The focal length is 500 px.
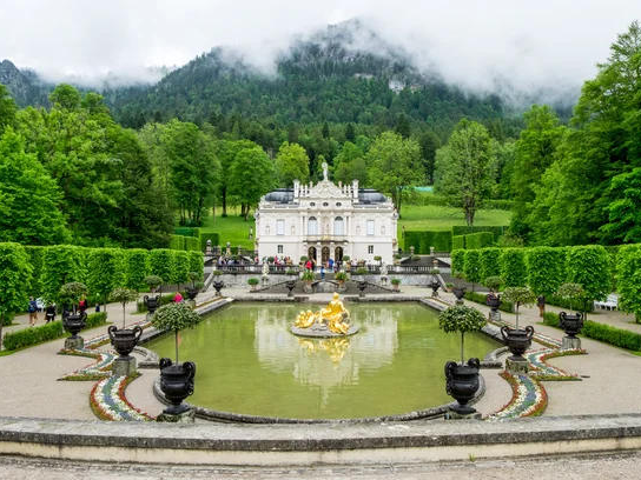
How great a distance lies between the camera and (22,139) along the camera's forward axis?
36301 mm

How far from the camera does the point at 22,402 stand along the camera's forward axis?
1138 centimetres

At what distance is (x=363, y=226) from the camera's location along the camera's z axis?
194 feet

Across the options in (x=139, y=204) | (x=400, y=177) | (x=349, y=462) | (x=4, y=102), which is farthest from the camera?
(x=400, y=177)

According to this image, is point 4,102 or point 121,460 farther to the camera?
point 4,102

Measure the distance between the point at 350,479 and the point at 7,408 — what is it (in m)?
8.76

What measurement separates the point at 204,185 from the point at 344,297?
3817 cm

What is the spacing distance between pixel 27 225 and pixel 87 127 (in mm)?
12287

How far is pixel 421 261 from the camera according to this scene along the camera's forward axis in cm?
5878

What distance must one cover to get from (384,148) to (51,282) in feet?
209

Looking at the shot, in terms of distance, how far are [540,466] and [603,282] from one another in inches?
770

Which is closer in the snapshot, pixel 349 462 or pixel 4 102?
pixel 349 462

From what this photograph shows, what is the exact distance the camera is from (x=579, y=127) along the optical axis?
3877cm

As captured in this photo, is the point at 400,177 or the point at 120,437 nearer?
the point at 120,437

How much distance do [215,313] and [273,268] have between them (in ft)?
68.1

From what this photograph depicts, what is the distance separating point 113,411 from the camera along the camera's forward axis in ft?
35.0

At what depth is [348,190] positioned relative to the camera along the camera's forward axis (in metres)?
60.1

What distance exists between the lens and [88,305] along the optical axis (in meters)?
30.8

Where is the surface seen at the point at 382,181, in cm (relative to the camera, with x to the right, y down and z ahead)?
(950, -896, 7698)

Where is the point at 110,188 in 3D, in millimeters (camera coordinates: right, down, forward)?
(-18294, -4459, 43668)

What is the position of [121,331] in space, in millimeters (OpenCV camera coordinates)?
(-5755, 2647, 14553)

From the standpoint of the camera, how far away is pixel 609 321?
24.3 meters

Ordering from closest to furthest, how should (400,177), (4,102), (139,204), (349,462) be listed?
(349,462)
(4,102)
(139,204)
(400,177)
